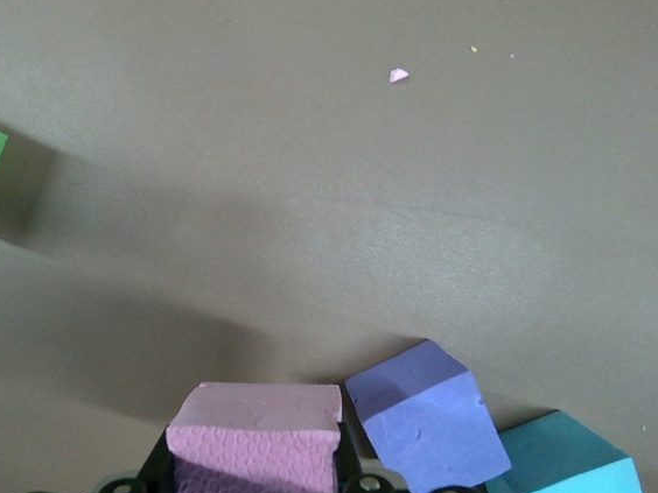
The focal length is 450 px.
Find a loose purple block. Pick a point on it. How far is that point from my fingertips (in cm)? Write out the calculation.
Where the fingertips would meet: at (257, 442), depth ≈ 16.4 cm
Loose purple block: at (425, 417), depth ≈ 22.9 cm
Ahead = object depth − fingertip depth = 22.9 − 16.4 = 6.5 cm
Right of the fingertips ≈ 8.1 cm
Down from the fingertips ≈ 1.1 cm
Distance = √(ahead² + right² + down²) = √(6.5² + 8.1² + 1.1²) = 10.4 cm
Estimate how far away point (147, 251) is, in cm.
26.6
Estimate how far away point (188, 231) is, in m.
0.266
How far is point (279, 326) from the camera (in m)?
0.274
